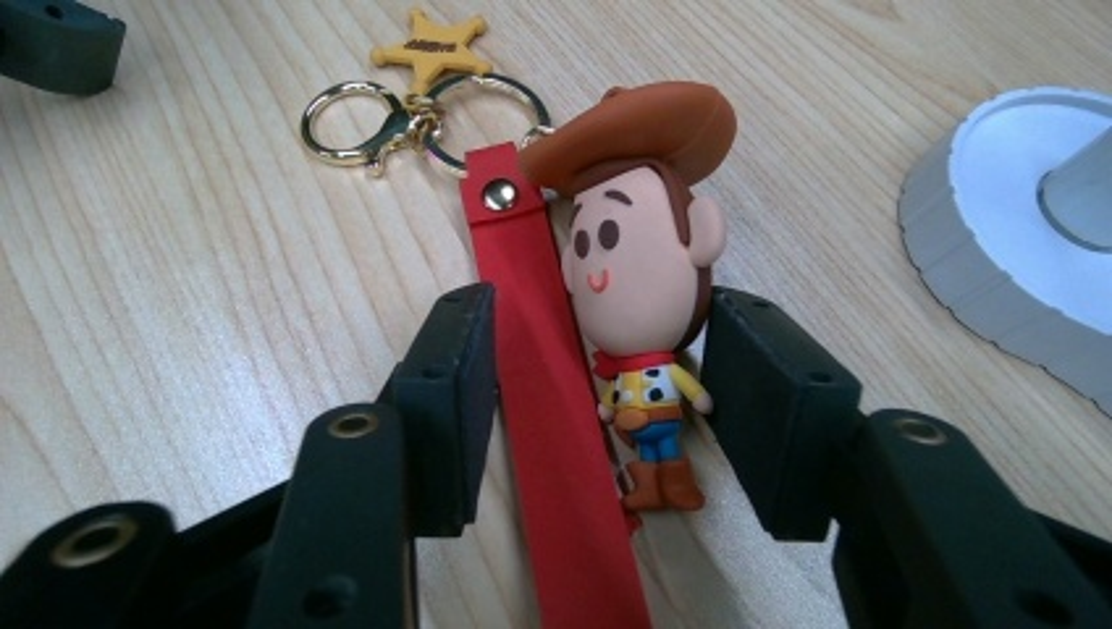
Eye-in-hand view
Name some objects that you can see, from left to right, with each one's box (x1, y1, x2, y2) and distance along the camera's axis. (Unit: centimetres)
- dark green plastic part: [0, 0, 126, 94], 11.7 cm
- cowboy figurine keychain: [302, 10, 734, 626], 9.7 cm
- light gray plastic base: [900, 86, 1112, 414], 10.5 cm

